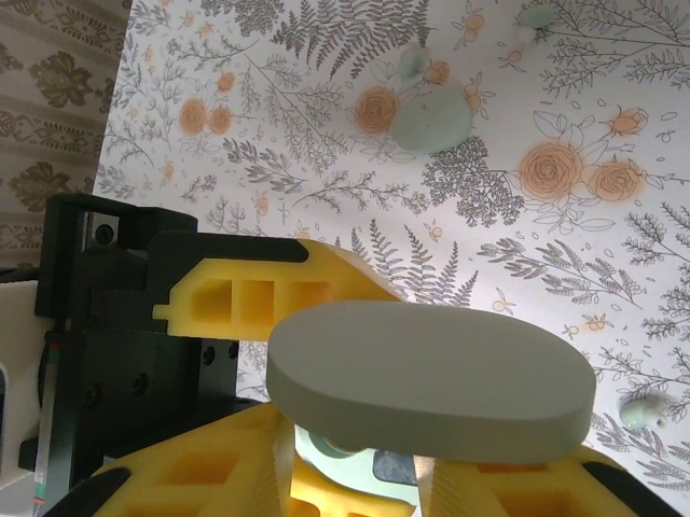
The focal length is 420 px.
From the camera, how far is the spot at column 526, row 85, in millimeters? Tell me briefly. The distance between the lens and the spot at column 526, row 85 is 304 mm.
From the camera, how far is the spot at column 249, row 147, in millimeters? Tell me briefly. The distance between the lens and the spot at column 249, row 147 is 420 mm.
From the camera, how far is the spot at column 203, row 401, in millimeters? Tell me briefly. The distance between the lens and the spot at column 203, row 401 is 141 mm.
From the camera, how far is the spot at column 484, row 142, in millimeters? Tell me briefly. The distance between the lens and the spot at column 484, row 142 is 318 mm.
